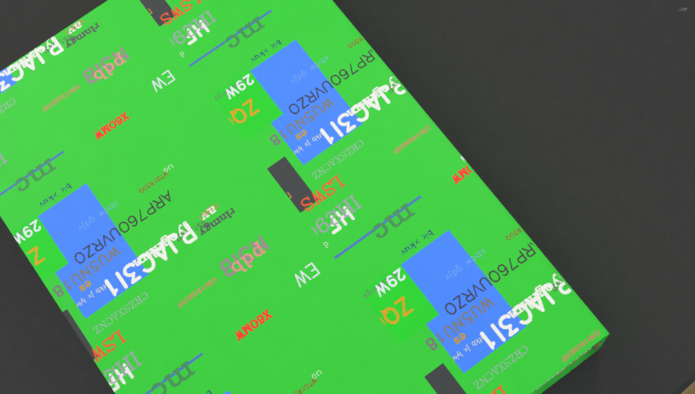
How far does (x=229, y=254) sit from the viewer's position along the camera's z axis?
0.422m

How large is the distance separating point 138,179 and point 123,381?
78 mm

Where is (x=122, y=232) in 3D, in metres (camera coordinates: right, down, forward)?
(-0.085, 0.014, 0.429)

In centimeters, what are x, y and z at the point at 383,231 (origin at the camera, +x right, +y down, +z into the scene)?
(1.3, 1.3, 42.1)

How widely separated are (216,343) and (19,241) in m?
0.087

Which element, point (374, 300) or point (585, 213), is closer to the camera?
point (374, 300)

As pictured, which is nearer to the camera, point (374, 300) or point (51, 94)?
point (374, 300)

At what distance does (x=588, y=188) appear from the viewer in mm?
450

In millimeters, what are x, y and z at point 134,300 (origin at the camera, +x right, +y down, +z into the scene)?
(-79, 38, 419)

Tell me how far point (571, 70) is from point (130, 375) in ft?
0.705

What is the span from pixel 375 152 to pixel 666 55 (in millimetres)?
132

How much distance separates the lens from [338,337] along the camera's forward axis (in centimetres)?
40.9

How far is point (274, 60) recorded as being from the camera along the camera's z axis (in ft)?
1.467

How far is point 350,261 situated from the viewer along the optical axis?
0.418 metres

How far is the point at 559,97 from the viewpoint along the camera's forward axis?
18.26 inches

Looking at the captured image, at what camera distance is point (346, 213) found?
16.70 inches

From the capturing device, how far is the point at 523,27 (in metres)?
0.475

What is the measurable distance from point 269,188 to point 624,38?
16.3 cm

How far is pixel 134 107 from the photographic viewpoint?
0.445m

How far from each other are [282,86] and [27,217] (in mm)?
110
